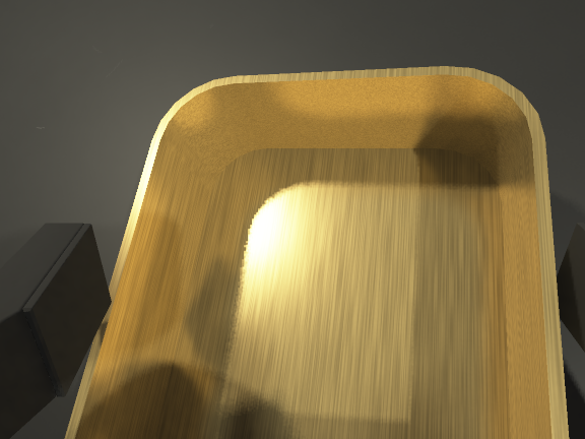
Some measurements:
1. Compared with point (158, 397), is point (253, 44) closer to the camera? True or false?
false
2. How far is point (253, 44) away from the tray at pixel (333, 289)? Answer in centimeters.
11.3
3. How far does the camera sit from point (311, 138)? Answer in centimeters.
15.4
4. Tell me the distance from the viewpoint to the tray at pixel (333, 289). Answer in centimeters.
14.0
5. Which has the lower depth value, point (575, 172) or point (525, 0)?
point (575, 172)
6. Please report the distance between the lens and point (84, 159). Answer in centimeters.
18.8
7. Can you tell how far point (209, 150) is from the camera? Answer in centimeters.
15.3
